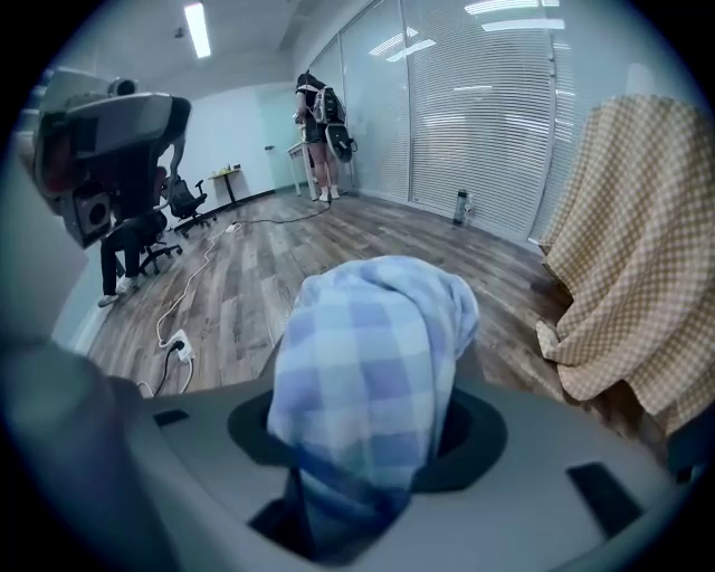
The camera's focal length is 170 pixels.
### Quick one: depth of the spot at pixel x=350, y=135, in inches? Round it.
Approximately 69 in.

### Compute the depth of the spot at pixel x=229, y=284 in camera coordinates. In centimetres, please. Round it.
Approximately 74 cm.

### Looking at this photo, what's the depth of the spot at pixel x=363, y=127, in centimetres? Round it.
Approximately 152 cm.

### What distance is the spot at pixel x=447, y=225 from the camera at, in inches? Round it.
Approximately 44 in.

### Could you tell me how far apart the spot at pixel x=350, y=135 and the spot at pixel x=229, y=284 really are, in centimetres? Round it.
Approximately 224 cm.

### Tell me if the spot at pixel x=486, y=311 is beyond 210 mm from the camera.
Yes.

